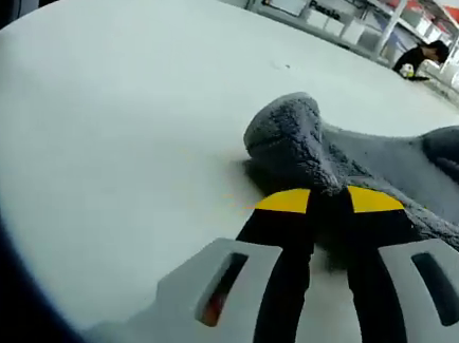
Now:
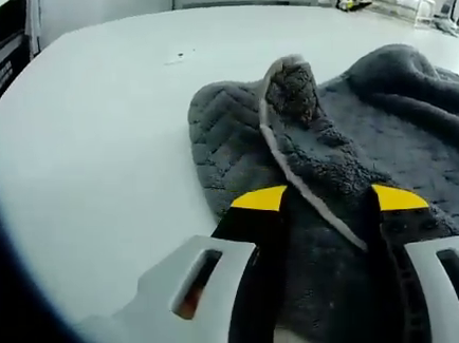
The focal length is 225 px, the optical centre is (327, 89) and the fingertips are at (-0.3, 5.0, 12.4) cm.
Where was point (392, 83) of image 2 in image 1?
[454, 154]
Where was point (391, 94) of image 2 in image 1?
[451, 161]
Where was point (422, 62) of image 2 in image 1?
out of view
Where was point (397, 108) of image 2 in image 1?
[452, 171]
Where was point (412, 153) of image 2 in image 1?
[458, 203]
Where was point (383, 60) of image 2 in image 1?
[453, 135]
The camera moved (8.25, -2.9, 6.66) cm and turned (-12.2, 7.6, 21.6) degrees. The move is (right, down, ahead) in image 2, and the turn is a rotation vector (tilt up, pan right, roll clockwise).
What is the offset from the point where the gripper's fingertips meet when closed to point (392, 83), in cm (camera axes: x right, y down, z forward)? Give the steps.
Same point in image 1: (454, 154)
Lens distortion: too large to triangulate
Estimated depth ≈ 23.5 cm
Right of the camera ≈ 7.1 cm
Down from the camera ≈ -0.6 cm
Offset = (right, down, depth) - fingertips = (7.1, -0.6, 23.5) - (-0.3, 5.0, 12.4) = (7.4, -5.6, 11.1) cm
Between the fingers? no
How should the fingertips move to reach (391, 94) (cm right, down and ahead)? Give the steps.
Same point in image 1: (451, 161)
Lens distortion: too large to triangulate
Estimated depth ≈ 23.7 cm
Right of the camera ≈ 7.0 cm
Down from the camera ≈ 0.5 cm
Offset = (right, down, depth) - fingertips = (7.0, 0.5, 23.7) - (-0.3, 5.0, 12.4) = (7.3, -4.5, 11.3) cm
Between the fingers? no
